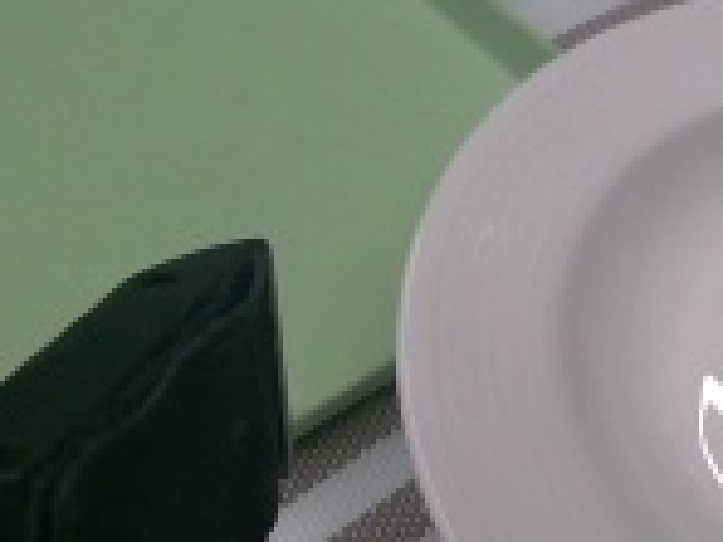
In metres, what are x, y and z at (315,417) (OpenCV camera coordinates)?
(-0.008, 0.030, 0.225)

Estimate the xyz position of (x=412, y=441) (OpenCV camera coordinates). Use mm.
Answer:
(9, 29, 187)

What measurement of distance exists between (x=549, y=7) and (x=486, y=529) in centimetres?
18.9

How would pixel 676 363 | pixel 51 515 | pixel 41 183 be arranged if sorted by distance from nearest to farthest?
pixel 51 515 → pixel 676 363 → pixel 41 183

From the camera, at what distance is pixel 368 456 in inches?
8.93

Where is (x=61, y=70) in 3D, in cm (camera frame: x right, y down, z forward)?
(-7.8, -5.5, 31.2)

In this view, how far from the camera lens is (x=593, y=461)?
0.191m

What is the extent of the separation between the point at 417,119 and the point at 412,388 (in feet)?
0.365

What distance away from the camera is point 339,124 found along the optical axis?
0.289m

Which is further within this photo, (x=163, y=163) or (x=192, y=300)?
(x=163, y=163)

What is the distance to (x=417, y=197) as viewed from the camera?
26.9cm

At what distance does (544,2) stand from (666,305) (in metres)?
0.128

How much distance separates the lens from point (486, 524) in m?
0.176

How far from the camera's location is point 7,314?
25.9 centimetres

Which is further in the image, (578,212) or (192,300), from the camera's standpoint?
(578,212)

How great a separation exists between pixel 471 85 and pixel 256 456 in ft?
0.715

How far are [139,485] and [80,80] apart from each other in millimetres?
251

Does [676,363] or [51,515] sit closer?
[51,515]

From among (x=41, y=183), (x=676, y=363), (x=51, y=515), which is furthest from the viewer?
(x=41, y=183)

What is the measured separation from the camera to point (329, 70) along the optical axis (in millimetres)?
303

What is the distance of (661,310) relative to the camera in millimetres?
225

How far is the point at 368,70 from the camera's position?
0.990ft
